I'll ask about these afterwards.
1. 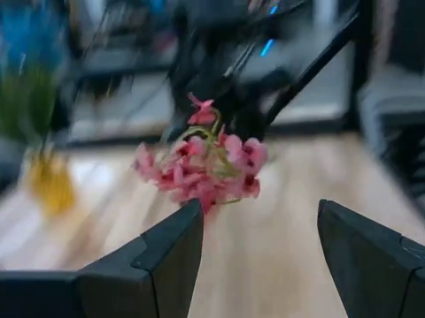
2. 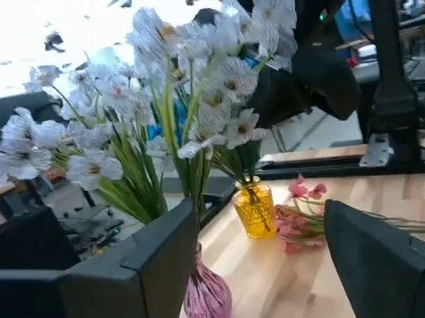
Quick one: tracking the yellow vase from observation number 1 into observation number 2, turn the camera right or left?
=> right
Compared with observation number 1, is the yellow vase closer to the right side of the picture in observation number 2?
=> yes
